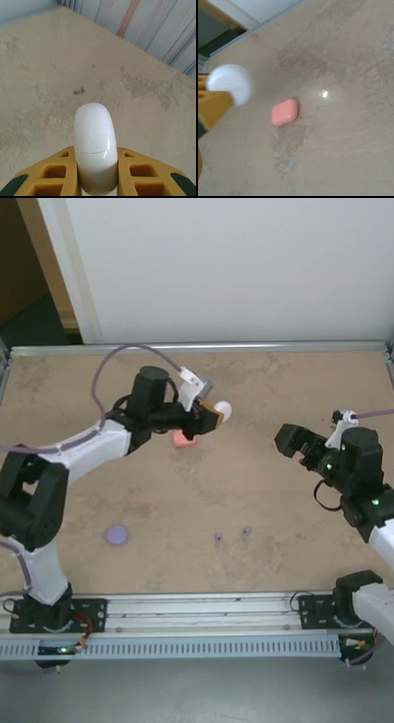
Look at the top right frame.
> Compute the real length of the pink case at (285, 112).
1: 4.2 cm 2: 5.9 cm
2
